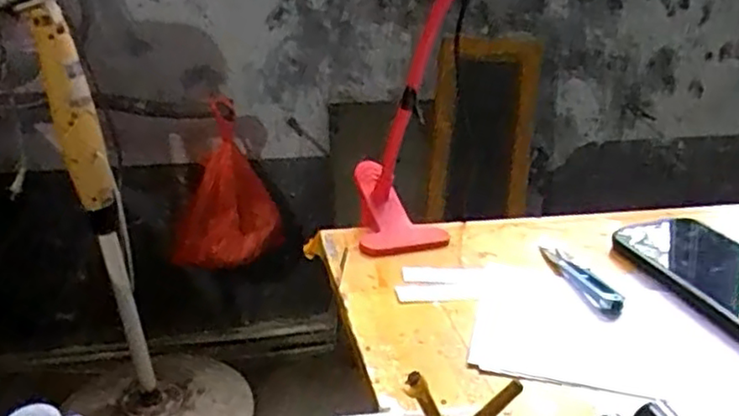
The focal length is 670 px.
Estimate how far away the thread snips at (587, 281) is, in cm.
48.5
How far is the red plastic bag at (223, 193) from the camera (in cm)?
148.5
